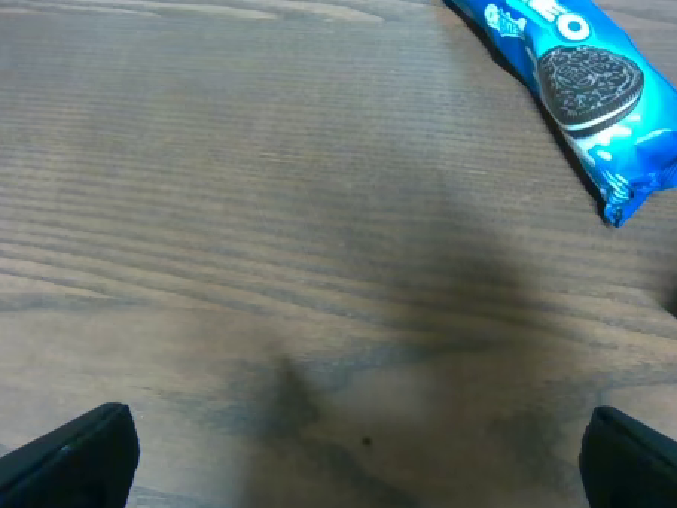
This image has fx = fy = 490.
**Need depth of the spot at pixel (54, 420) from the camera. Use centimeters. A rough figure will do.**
18 cm

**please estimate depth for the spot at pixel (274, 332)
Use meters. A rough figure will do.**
0.19 m

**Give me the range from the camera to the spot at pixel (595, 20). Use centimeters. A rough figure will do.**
20 cm

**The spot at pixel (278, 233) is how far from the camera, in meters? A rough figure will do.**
0.21 m

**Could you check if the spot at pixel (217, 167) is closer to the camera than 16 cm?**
no

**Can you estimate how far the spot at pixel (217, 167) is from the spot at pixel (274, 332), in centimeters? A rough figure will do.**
9 cm

